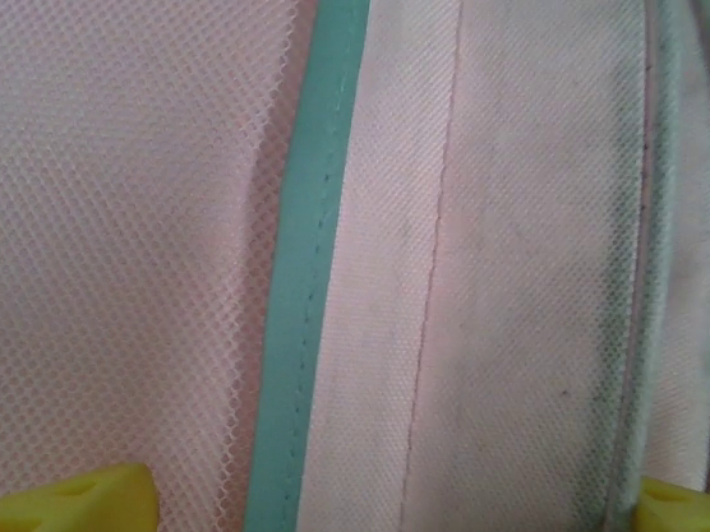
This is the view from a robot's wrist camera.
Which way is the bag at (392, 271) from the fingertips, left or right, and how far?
4 mm right
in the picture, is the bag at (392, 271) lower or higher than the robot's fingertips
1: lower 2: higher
2
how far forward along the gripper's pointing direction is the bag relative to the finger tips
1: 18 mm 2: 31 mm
1
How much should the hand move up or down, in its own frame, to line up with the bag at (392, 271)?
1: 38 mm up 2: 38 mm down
1
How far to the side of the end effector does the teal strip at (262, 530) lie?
19 mm left
